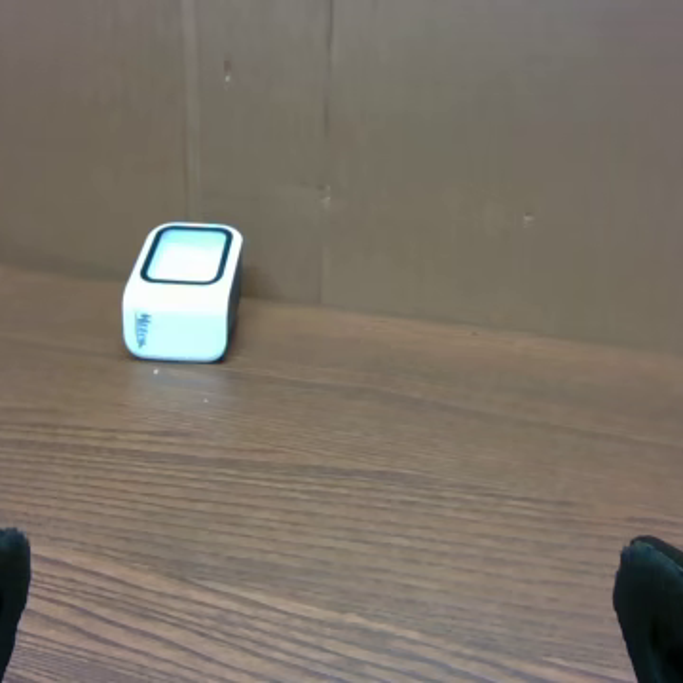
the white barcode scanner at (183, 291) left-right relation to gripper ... left
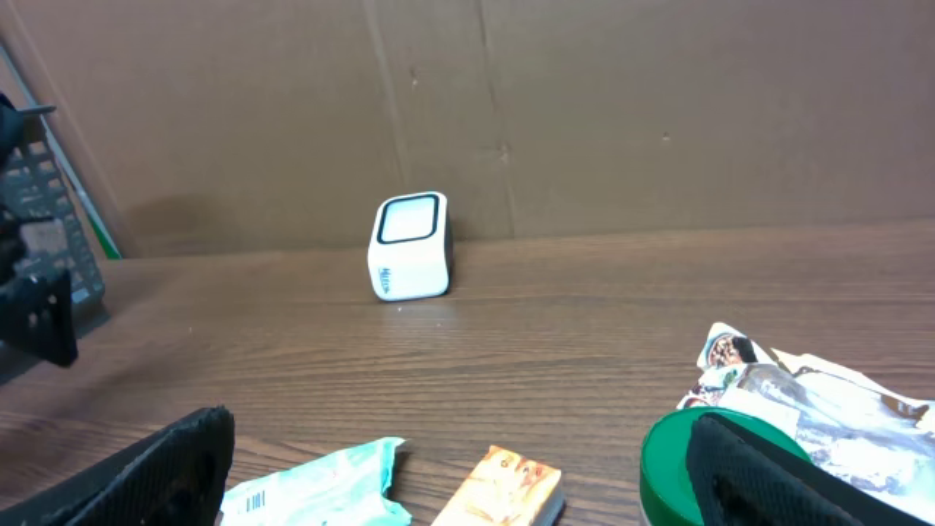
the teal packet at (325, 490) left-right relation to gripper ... left
